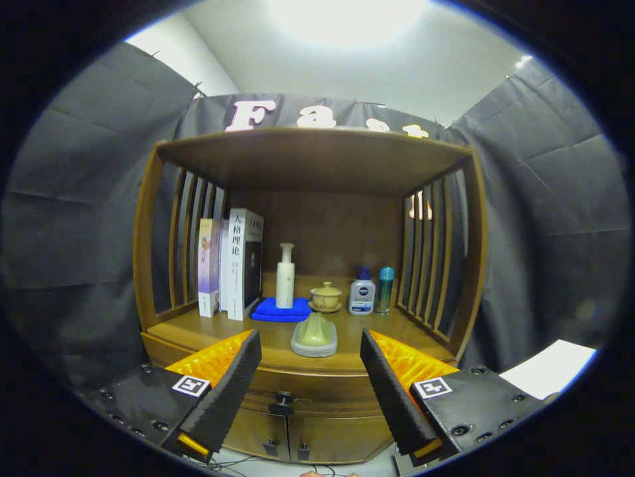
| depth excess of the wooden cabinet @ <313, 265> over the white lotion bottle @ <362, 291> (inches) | 4.1 |
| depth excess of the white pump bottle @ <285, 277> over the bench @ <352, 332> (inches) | 4.1 |
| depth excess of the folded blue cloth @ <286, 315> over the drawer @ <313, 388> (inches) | 7.7 |
